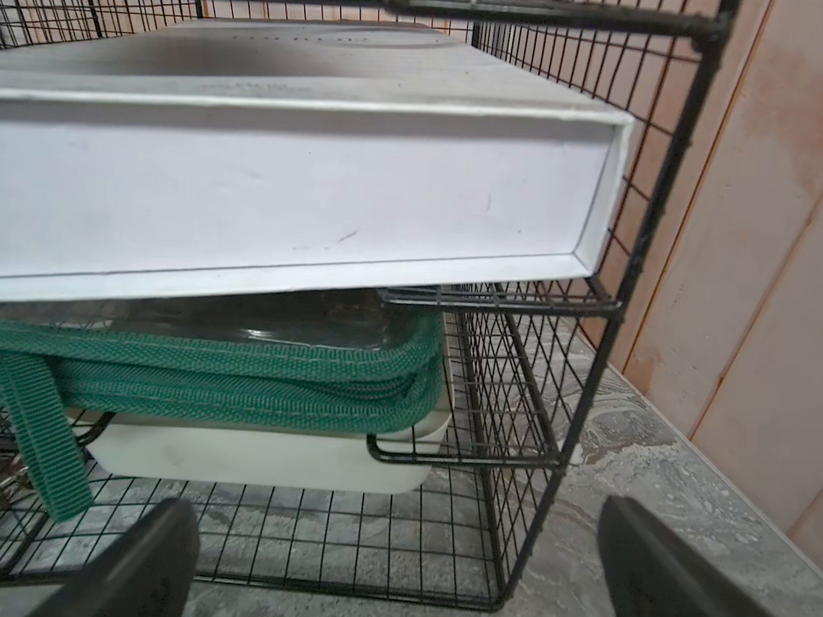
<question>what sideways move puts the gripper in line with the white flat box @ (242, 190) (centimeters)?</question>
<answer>3.9 to the left</answer>
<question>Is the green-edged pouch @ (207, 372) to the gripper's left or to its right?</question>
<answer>left</answer>
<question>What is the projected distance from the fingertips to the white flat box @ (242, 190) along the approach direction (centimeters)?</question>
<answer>3.8</answer>
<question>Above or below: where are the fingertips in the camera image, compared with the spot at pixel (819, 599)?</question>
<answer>above</answer>
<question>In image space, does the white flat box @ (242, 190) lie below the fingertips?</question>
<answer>no</answer>
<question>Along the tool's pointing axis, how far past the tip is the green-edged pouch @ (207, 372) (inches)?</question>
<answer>2.1</answer>
